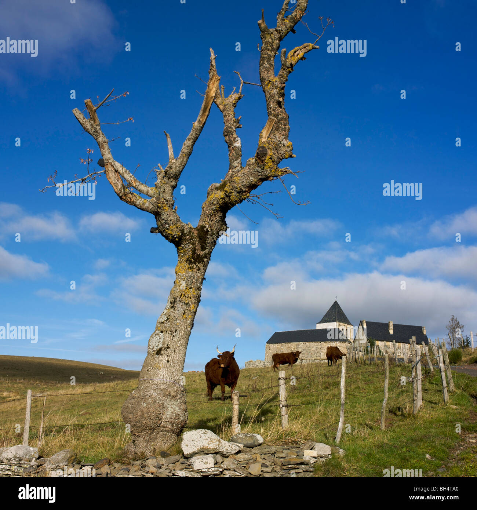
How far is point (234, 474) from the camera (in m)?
6.04
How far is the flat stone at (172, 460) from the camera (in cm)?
643.8
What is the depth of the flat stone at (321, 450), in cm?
690.2
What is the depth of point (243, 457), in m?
6.37
